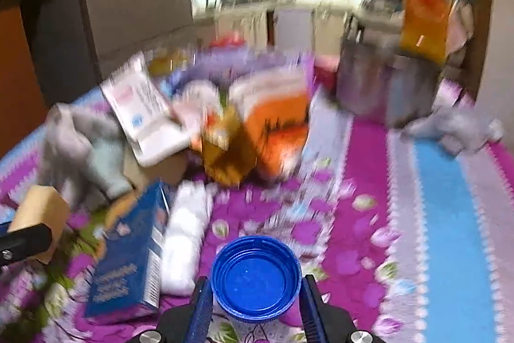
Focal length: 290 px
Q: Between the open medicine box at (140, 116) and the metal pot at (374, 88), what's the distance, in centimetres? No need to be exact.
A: 24 centimetres
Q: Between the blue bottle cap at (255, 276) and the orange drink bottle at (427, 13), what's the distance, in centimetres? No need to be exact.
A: 44 centimetres
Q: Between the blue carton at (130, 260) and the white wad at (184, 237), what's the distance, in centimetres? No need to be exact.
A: 4 centimetres
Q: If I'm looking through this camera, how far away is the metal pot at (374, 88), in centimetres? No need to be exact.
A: 28 centimetres
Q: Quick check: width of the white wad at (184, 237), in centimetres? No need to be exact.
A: 2 centimetres
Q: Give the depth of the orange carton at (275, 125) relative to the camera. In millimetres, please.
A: 218 millimetres
